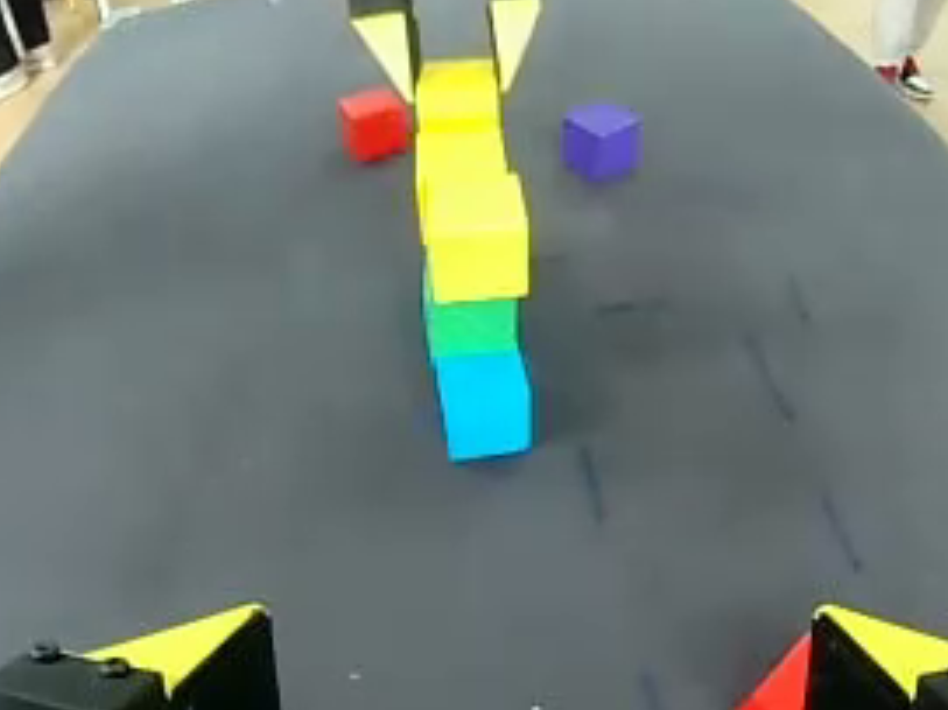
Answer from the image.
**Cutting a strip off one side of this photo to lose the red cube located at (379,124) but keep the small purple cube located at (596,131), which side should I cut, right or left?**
left

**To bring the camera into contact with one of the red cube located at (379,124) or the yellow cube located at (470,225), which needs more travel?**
the red cube

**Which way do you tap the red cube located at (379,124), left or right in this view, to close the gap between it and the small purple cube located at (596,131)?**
right

